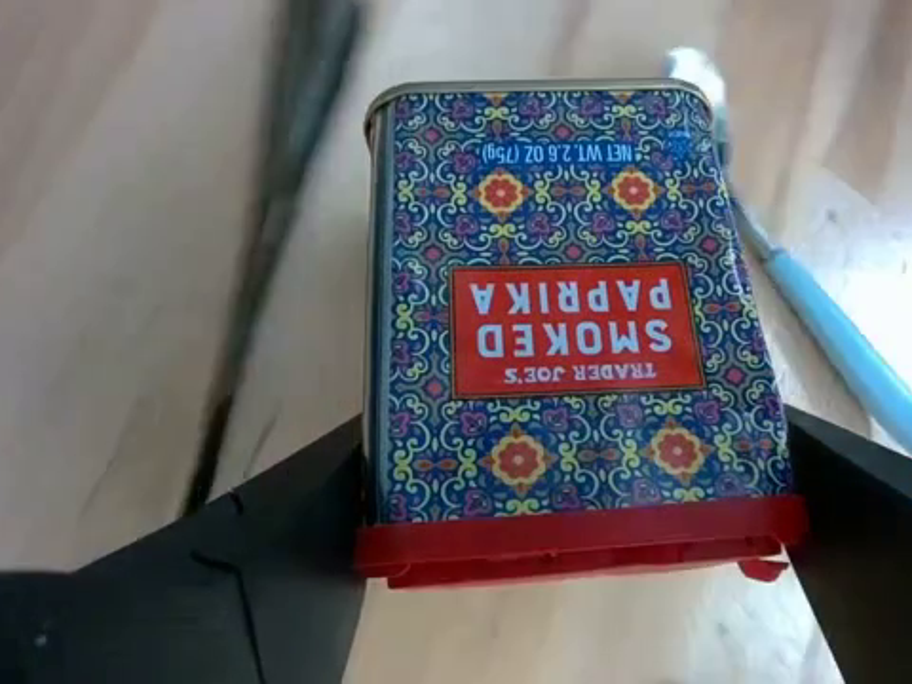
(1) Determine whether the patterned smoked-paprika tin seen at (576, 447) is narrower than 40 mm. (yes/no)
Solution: No
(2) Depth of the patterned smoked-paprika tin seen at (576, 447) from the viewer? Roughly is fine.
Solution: 85 mm
